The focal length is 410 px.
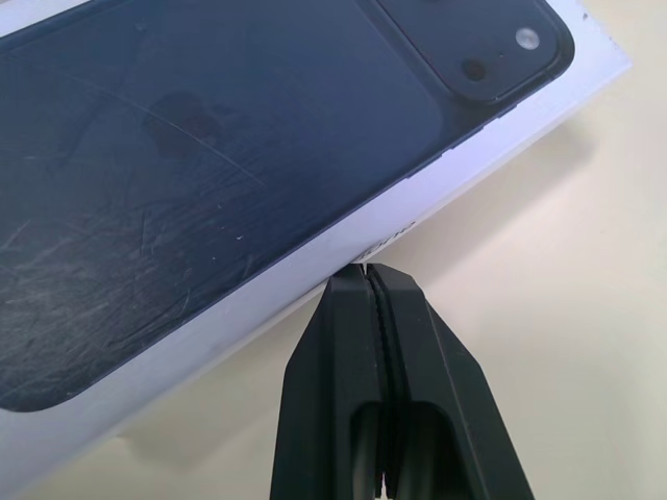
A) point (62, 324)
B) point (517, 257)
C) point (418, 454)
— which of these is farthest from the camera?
point (517, 257)

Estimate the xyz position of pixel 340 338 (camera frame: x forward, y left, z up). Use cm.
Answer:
(6.7, -0.2, -1.4)

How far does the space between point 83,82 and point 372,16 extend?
0.242 feet

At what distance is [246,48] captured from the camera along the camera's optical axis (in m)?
0.100

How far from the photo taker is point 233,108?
0.320 feet

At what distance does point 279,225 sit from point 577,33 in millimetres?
97

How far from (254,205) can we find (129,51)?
0.051m

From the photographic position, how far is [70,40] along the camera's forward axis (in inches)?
3.78

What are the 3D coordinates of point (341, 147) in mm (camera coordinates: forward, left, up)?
(96, -3, 24)

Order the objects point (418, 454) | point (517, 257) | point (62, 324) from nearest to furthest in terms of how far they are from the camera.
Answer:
point (418, 454) → point (62, 324) → point (517, 257)

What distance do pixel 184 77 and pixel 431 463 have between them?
97 millimetres

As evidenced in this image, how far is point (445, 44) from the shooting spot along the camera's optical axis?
0.347 ft

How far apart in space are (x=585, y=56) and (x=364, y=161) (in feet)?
0.224

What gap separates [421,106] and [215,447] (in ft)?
0.314

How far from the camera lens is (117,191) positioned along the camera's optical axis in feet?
0.294

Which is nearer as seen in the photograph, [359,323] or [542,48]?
[359,323]

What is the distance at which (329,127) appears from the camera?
0.318ft

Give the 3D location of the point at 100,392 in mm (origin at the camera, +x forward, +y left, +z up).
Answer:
(79, 44, -28)

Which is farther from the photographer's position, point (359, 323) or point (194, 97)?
point (194, 97)

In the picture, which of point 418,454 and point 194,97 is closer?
point 418,454

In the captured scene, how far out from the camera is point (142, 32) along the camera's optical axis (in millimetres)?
99

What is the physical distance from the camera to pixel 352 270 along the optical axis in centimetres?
8.7

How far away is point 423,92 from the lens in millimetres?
101
